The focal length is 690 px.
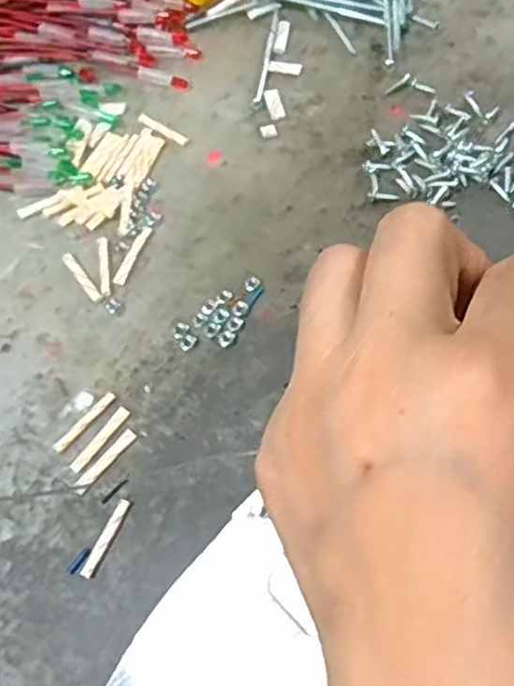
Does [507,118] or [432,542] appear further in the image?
[507,118]

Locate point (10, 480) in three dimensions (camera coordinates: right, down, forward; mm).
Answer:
(-96, 54, 283)

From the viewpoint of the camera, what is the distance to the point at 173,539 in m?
0.264

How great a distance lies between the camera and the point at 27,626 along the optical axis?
258 mm

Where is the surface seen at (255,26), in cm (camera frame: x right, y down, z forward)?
(0.0, -17.5, 38.0)

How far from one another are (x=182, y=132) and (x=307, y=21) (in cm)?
9.7

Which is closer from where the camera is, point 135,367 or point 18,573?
point 18,573

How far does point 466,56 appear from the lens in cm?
35.1

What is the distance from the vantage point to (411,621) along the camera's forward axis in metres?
0.127

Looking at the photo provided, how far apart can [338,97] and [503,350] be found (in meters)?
0.261

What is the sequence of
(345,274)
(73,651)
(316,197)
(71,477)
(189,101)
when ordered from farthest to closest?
(189,101)
(316,197)
(71,477)
(73,651)
(345,274)

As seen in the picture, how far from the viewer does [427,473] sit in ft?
0.402

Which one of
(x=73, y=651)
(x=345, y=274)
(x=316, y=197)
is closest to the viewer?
(x=345, y=274)

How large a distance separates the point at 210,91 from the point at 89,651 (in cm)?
26.9

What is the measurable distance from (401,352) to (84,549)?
0.588ft

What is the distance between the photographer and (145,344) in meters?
0.302

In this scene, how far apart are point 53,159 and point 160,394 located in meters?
0.133

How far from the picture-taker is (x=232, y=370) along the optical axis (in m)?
0.290

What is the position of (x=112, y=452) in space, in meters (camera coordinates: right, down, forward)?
(-0.056, 0.043, 0.282)

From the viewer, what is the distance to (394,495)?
0.127 m

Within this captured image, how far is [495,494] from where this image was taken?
11.8 centimetres

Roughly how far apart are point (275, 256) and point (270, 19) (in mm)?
155
